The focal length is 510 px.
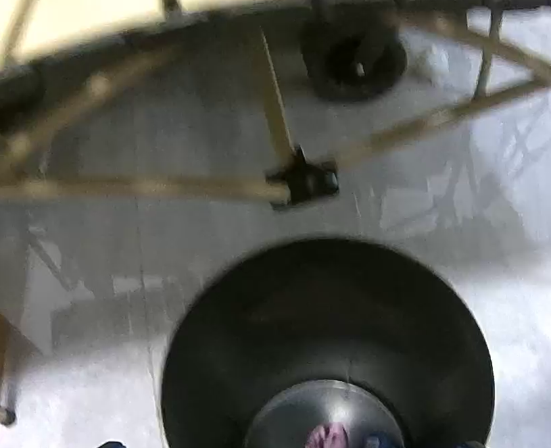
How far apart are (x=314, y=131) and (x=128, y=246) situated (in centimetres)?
35.6

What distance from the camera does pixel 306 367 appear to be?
0.544m

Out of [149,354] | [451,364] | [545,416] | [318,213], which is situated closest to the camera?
[451,364]

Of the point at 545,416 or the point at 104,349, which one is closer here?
the point at 545,416

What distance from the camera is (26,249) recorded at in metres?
0.753

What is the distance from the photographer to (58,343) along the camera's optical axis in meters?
0.645

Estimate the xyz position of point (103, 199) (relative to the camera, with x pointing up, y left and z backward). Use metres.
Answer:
(0.047, 0.280, -0.795)

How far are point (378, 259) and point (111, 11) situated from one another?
10.54 inches

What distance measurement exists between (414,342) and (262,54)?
0.270 meters

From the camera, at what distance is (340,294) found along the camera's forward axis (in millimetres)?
420

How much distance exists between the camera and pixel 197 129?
34.37 inches

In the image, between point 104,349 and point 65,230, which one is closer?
point 104,349

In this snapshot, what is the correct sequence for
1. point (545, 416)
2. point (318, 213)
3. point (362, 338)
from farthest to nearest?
point (318, 213)
point (545, 416)
point (362, 338)

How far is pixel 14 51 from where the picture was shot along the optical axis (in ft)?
0.516

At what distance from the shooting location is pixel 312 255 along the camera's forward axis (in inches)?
14.96

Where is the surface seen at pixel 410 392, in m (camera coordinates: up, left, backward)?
(-0.165, -0.135, -0.470)

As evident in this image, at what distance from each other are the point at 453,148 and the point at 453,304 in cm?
53.1

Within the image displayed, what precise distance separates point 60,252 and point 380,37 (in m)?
0.598

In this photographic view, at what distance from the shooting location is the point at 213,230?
735 millimetres

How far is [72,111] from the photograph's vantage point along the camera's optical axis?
268 mm

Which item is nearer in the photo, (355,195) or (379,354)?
(379,354)

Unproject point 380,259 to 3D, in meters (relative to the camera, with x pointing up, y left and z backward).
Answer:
(-0.026, -0.077, -0.369)

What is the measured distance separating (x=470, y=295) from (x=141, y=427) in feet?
1.510
